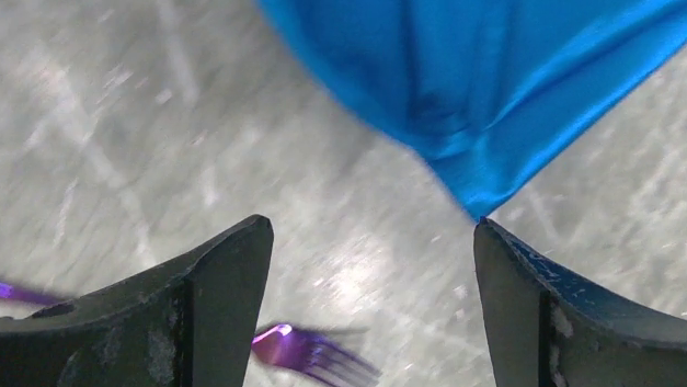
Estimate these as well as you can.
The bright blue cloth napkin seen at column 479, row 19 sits 7.9 inches from the camera.
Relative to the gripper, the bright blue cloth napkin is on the right.
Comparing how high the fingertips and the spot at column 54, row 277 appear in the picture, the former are higher.
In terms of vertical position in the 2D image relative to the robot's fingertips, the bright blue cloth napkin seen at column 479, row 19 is further up.
